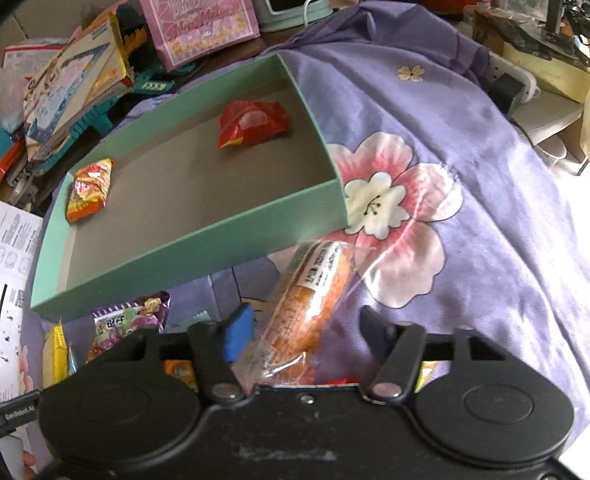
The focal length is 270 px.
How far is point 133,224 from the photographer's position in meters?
0.28

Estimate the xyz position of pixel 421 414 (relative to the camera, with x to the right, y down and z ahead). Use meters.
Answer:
(0.024, 0.035, 0.045)

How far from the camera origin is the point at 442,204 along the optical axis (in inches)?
7.89

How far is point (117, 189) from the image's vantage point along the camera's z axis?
321 mm

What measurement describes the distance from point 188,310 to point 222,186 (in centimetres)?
12.6

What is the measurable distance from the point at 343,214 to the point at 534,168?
0.22m

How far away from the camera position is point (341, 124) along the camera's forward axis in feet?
0.89

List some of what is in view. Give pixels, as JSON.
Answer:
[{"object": "clear-wrapped orange snack roll", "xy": [313, 303]}]

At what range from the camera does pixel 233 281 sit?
0.21 meters

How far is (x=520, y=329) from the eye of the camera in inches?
5.59

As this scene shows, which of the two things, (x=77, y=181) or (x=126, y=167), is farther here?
(x=126, y=167)

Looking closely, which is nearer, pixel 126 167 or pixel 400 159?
pixel 400 159

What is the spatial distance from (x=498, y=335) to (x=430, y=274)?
6.8 centimetres

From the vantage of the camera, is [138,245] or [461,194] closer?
[461,194]

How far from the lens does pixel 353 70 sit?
1.014 feet

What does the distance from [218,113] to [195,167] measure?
0.10 metres

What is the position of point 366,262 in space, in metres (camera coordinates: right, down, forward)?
(0.043, 0.014, 0.193)

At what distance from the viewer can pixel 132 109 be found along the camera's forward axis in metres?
0.40
